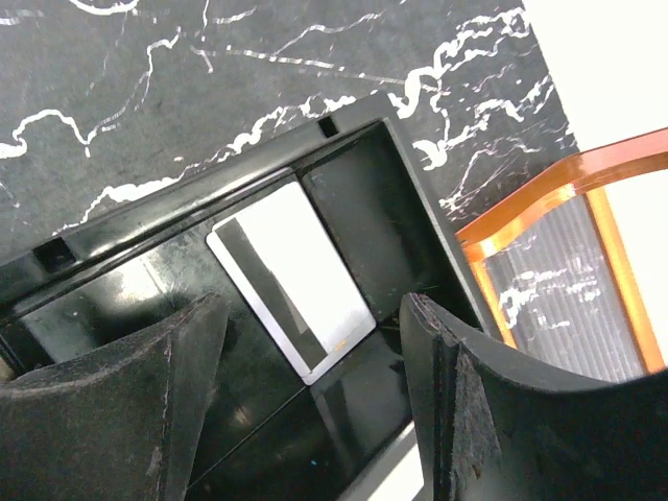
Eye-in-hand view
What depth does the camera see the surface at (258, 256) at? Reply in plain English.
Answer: The distance between the camera and the surface at (258, 256) comes out to 20 cm.
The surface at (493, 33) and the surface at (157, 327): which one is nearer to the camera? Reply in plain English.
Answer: Of the surface at (493, 33) and the surface at (157, 327), the one in front from the camera's view is the surface at (157, 327).
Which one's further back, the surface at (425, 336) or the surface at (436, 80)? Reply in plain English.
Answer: In this photo, of the surface at (425, 336) and the surface at (436, 80), the more distant one is the surface at (436, 80).
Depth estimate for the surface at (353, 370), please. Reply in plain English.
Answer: From the look of it, the surface at (353, 370) is 20 cm from the camera.
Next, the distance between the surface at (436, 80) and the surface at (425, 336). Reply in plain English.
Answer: Between the surface at (436, 80) and the surface at (425, 336), the distance is 23 cm.
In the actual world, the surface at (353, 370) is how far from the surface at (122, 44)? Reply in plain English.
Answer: Straight-line distance, the surface at (353, 370) to the surface at (122, 44): 19 cm.
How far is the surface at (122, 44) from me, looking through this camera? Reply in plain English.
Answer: The surface at (122, 44) has a depth from the camera of 18 cm.
